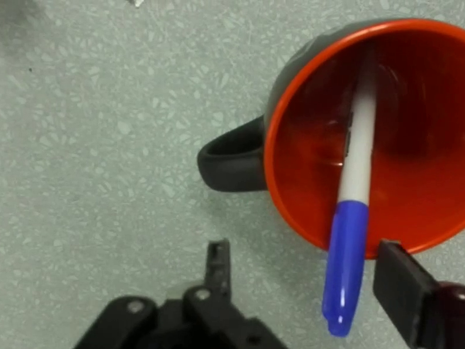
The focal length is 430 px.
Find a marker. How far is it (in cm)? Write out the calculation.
Position in the image: (350, 253)
Opposite edges: (337, 199), (368, 203)
Span in pixels = √((368 - 337)² + (203 - 199)²) = 31 px
True span ≈ 1.2 cm
Distance = focal length × true span / span in pixels = 430 × 1.2 / 31 = 16.6 cm
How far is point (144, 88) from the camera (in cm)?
23.3
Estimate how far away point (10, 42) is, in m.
0.23
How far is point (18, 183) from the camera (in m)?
0.26
